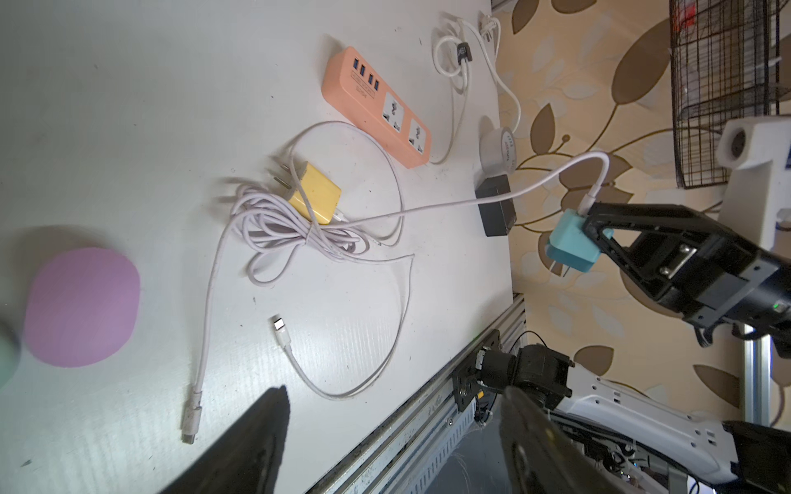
From the current fingertip position, the orange power strip at x=355, y=89 is reached by moving four centimetres to the left, nine centimetres up and twenty-six centimetres forward.
From the end effector fingertips to the teal charger at x=572, y=249 it is twenty-five centimetres.
